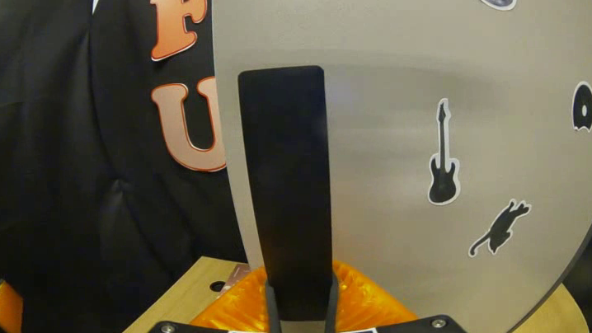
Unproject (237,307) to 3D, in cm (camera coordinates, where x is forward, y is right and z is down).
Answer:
(9.5, -2.4, 6.8)

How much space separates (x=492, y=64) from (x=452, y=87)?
0.118ft

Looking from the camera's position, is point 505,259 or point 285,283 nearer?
point 285,283

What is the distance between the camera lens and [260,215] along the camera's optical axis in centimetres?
10.7

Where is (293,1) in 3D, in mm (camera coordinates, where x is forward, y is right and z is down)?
(121, -2, -105)

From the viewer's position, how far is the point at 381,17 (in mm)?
118

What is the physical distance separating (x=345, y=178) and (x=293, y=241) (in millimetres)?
58

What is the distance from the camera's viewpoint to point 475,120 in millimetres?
131

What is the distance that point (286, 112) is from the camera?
90 mm

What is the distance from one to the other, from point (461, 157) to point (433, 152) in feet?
0.068

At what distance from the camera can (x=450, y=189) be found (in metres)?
0.147

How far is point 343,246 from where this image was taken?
16.7 cm

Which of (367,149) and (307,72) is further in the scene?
(367,149)

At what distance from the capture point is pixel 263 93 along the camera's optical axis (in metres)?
0.088

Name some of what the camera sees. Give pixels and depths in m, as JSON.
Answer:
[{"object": "beige cabinet door", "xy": [429, 53], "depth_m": 0.122}]

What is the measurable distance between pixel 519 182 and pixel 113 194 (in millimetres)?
788

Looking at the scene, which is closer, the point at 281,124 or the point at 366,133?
the point at 281,124

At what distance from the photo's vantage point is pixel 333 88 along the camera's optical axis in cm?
13.4
